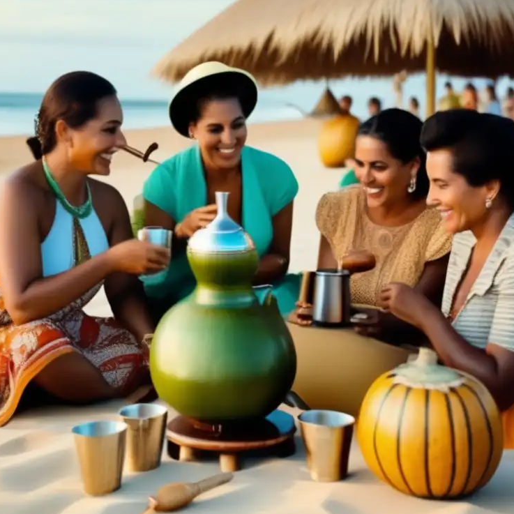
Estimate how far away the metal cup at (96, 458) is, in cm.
228.5
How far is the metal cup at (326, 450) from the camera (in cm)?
232.8
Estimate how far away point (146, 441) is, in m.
2.459
